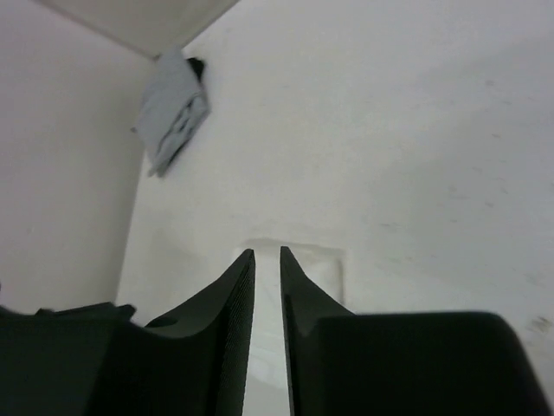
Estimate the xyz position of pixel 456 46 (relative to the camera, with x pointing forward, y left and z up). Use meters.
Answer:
(0.261, -0.138, 0.128)

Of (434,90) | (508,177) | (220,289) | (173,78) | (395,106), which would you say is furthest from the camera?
(173,78)

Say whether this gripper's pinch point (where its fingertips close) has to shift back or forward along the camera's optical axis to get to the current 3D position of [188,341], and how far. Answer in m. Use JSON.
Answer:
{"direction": "back", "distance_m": 0.104}

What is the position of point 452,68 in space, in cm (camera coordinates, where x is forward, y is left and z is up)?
(26.0, -13.4, 11.0)

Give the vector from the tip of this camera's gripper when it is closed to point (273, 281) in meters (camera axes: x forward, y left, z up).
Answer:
(0.211, 0.000, -0.055)

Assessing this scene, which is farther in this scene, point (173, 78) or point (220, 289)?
point (173, 78)

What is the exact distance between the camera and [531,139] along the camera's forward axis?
0.21 m

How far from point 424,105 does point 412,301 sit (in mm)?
154

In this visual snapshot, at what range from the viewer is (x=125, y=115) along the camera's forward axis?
80.5 centimetres

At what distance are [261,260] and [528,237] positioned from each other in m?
0.25

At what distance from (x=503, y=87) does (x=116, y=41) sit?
0.83 m

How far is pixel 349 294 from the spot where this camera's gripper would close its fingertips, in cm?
16.2

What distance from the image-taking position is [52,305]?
693 millimetres

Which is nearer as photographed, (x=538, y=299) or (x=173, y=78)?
(x=538, y=299)

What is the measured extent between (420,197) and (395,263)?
55 millimetres

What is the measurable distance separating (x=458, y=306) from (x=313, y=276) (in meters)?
0.13

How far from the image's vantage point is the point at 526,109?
0.713 feet

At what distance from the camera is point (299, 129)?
1.244ft

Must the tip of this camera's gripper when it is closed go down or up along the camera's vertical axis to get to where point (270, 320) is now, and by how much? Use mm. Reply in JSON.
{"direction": "down", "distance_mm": 93}

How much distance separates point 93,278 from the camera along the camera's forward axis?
2.455ft

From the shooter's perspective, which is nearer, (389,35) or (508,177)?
(508,177)

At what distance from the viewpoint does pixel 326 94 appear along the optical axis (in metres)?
0.36

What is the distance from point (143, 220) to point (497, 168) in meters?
0.61

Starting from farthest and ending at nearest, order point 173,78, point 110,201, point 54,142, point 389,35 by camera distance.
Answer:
point 110,201, point 54,142, point 173,78, point 389,35

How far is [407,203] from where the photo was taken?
0.27 meters

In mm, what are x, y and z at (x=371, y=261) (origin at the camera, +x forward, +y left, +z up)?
(279, -76, -41)

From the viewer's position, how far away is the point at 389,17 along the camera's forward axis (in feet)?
1.04
